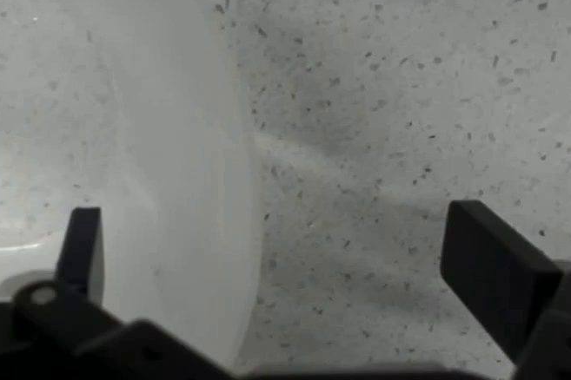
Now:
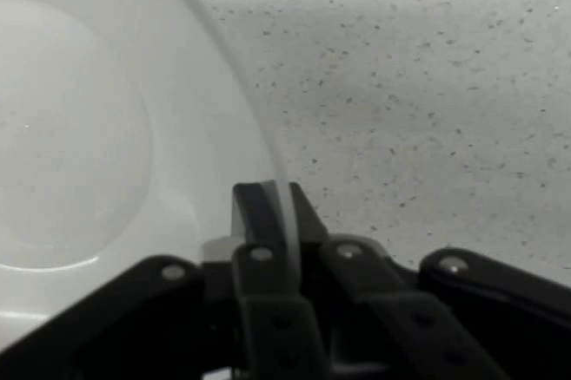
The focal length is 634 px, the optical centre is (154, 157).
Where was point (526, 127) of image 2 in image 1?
[0, 170]
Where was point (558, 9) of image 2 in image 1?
[35, 22]
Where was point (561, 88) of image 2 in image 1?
[41, 127]
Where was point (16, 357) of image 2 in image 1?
on the gripper
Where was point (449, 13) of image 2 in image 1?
out of view
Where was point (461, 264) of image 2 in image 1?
on the gripper
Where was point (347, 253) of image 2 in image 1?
on the gripper
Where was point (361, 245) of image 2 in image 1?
on the gripper
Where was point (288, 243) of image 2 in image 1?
on the gripper
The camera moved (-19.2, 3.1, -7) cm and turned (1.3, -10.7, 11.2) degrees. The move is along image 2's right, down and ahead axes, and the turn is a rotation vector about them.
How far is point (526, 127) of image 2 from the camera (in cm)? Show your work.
Same point in image 1: (0, 170)
Lens distortion: small
Corrected for the turn = (0, 170) rotated by (-1.3, 10.7, -11.2) degrees = (127, 201)
Parallax in x = 127 - 526 = -399 px
Pixels from centre = 127 - 154 = -27 px
Depth = (focal length * move right - pixels from centre * move ahead) / parallax = (634 * (-19.2) - (-27) * (-7)) / (-399) = (-12172.8 - 189) / (-399) = -12361.8 / (-399) = 31.0 cm
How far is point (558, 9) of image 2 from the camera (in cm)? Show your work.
Same point in image 1: (35, 22)
Lens distortion: small
Corrected for the turn = (35, 22) rotated by (-1.3, 10.7, -11.2) degrees = (132, 53)
Parallax in x = 132 - 558 = -426 px
Pixels from centre = 132 - 154 = -22 px
Depth = (focal length * move right - pixels from centre * move ahead) / parallax = (634 * (-19.2) - (-22) * (-7)) / (-426) = (-12172.8 - 154) / (-426) = -12326.8 / (-426) = 28.9 cm
